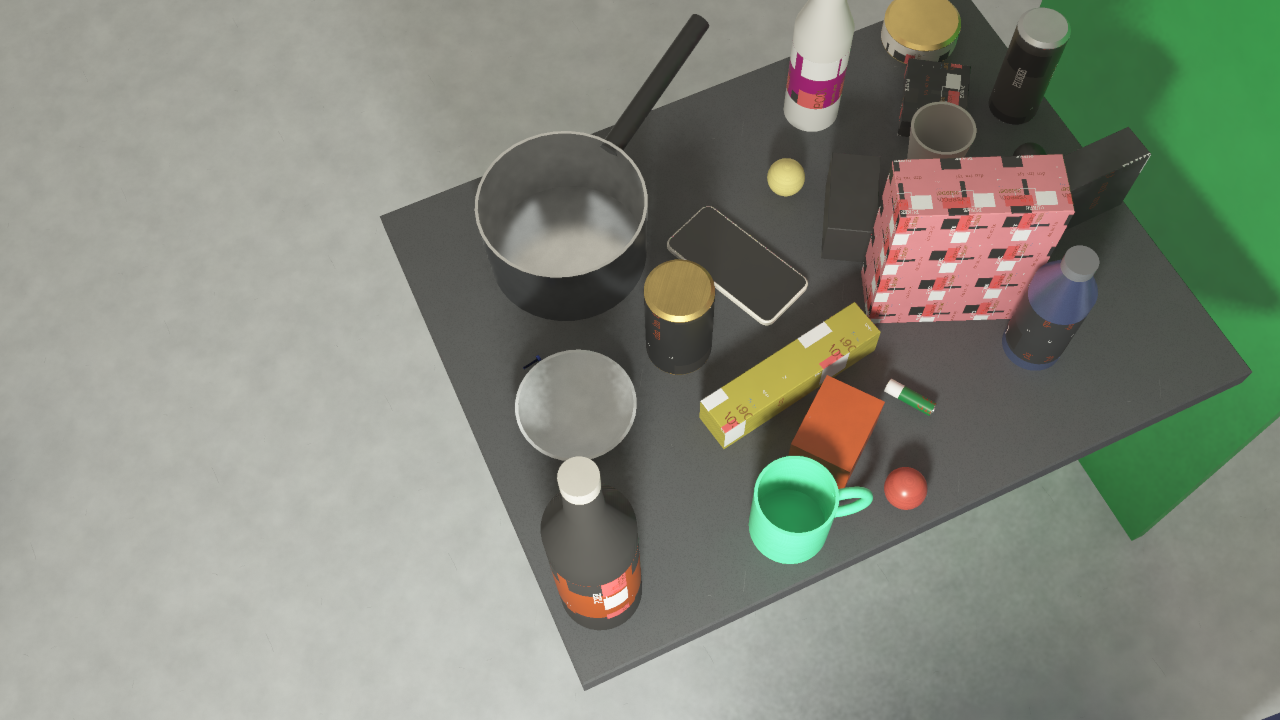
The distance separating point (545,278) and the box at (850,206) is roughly 0.3 m.
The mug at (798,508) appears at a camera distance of 1.2 m.
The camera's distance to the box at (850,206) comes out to 1.2 m.
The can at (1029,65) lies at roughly 1.2 m from the camera.
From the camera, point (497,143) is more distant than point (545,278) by 1.1 m.
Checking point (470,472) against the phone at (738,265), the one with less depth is the phone at (738,265).
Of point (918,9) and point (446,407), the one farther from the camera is point (446,407).
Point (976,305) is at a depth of 1.2 m.
